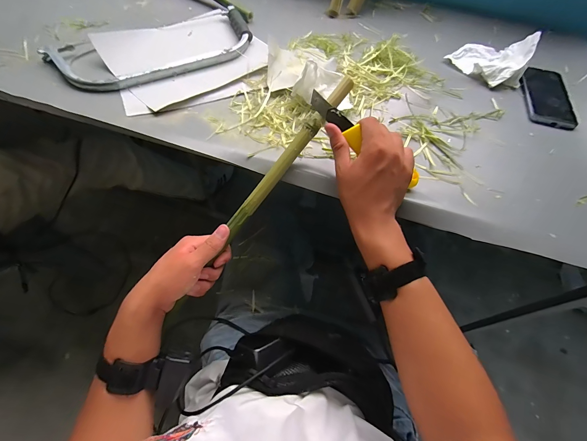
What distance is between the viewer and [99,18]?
0.588m

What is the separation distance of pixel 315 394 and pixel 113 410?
0.234m

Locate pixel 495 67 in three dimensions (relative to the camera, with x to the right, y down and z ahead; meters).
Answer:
(0.374, -0.282, 0.518)

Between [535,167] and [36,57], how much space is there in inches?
33.24

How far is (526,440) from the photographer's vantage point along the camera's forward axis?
3.342 ft

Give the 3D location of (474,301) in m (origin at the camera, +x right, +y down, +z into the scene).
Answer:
(0.794, 0.356, 1.229)

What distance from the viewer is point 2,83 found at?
450 millimetres

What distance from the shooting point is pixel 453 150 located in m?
0.435

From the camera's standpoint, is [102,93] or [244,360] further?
[102,93]

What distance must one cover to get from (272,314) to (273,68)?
449 mm

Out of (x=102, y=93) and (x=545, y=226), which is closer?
(x=545, y=226)

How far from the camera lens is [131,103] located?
0.446 m

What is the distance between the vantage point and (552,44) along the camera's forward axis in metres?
0.609

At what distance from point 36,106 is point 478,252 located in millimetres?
1523

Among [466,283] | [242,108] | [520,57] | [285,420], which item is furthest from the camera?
[466,283]

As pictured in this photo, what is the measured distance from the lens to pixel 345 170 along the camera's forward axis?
34.5 cm

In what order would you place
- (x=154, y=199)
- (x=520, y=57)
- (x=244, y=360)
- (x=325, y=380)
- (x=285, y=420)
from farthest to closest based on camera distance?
(x=154, y=199)
(x=520, y=57)
(x=244, y=360)
(x=325, y=380)
(x=285, y=420)

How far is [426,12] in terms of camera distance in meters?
0.688

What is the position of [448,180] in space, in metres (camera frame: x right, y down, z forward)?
(0.221, -0.056, 0.399)

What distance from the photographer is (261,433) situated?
274 millimetres

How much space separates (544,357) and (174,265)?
1548mm

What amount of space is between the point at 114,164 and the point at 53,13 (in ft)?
1.283
